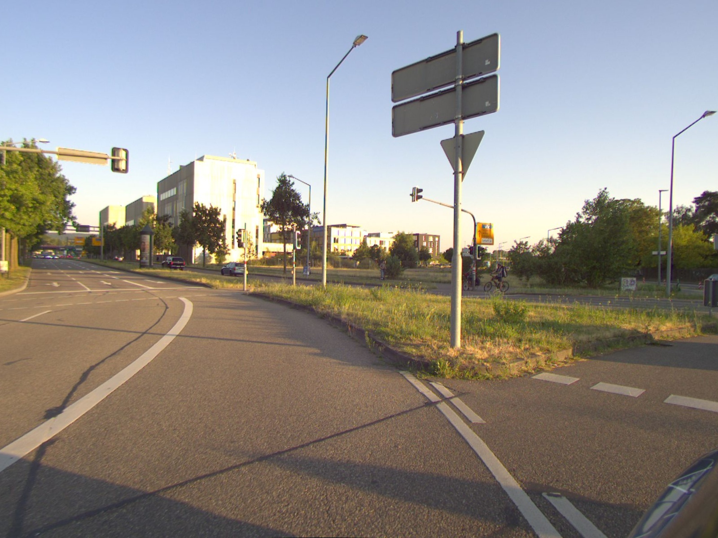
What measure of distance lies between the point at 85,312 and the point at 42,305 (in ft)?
10.5

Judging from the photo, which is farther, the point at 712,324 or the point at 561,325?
the point at 712,324

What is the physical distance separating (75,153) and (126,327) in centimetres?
990

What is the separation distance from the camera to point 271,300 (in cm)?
1703

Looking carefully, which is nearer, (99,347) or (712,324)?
(99,347)

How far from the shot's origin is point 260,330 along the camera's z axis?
9.81 meters

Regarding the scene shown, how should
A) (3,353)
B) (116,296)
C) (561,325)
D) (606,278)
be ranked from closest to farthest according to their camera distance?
(3,353)
(561,325)
(116,296)
(606,278)

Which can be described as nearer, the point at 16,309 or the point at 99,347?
the point at 99,347

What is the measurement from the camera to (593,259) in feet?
119

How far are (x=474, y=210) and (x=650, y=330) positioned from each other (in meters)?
21.9

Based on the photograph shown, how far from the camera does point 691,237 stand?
74583 mm

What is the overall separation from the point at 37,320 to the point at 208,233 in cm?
6616

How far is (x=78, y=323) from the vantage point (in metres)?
10.7

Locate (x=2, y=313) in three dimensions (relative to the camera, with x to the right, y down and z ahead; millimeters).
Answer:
(-10640, 1282, 12531)

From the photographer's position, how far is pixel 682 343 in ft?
31.2

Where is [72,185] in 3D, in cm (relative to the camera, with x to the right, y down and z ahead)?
(-3546, -998, 5247)

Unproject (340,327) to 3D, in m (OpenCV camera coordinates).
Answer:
(-0.43, 1.28, 10.01)

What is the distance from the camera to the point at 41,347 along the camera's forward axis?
7.71 metres

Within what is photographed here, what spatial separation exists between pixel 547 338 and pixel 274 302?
34.2ft

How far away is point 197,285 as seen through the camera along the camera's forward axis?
2611 centimetres

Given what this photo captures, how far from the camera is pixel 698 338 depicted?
10.2 m

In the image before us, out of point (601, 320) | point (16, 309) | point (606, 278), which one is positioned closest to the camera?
point (601, 320)

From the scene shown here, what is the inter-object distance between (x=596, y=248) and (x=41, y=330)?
125 ft
